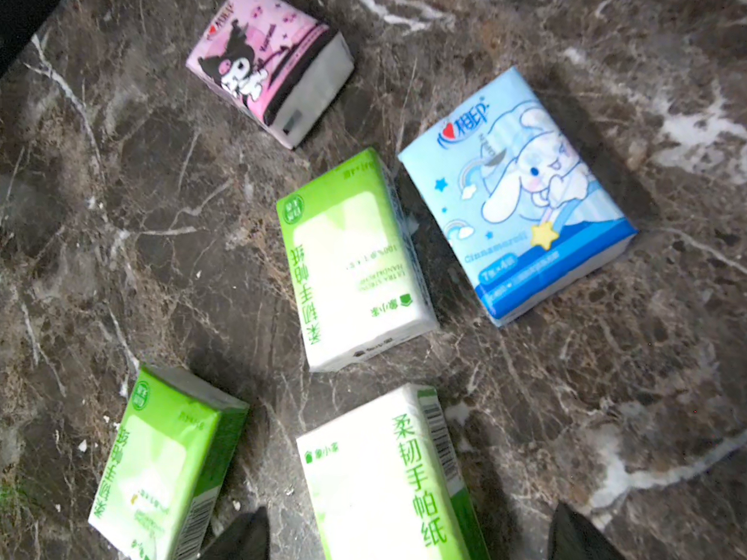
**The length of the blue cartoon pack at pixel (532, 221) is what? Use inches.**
approximately 2.9 inches

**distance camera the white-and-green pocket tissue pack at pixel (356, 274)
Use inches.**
approximately 6.2 inches

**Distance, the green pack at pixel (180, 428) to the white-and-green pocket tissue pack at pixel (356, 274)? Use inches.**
approximately 4.1 inches

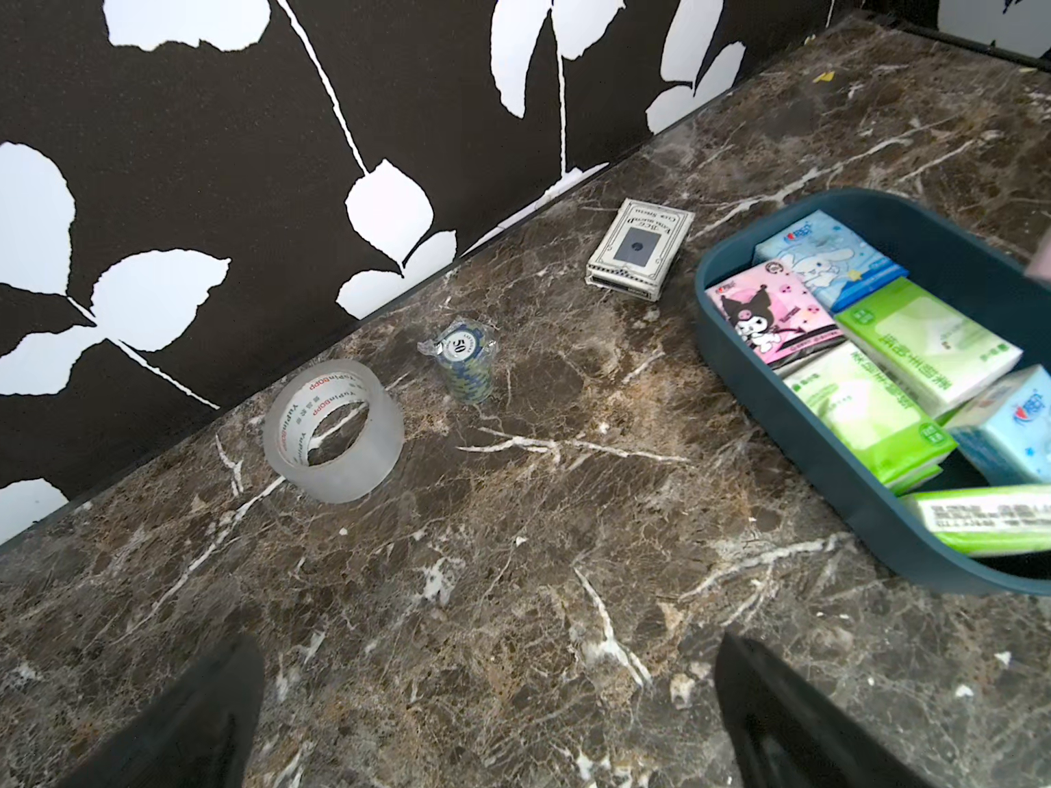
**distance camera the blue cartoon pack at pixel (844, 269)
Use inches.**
approximately 11.9 inches

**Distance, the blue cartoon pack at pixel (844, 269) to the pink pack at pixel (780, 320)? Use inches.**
approximately 2.3 inches

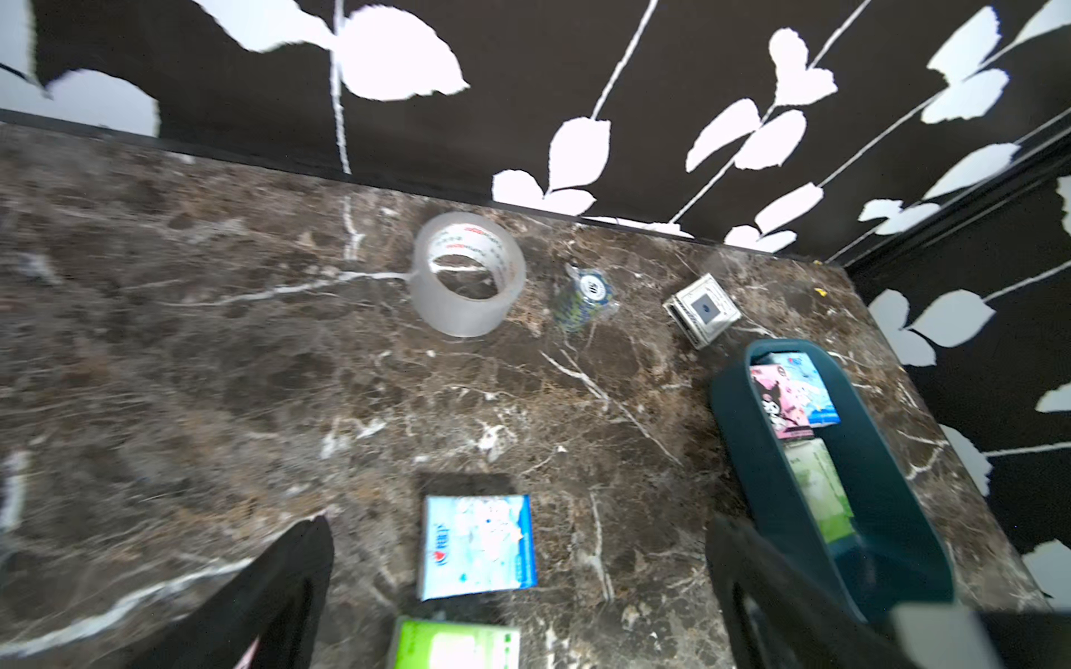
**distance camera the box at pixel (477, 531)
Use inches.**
approximately 9.7 inches

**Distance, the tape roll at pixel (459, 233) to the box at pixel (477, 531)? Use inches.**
approximately 9.2 inches

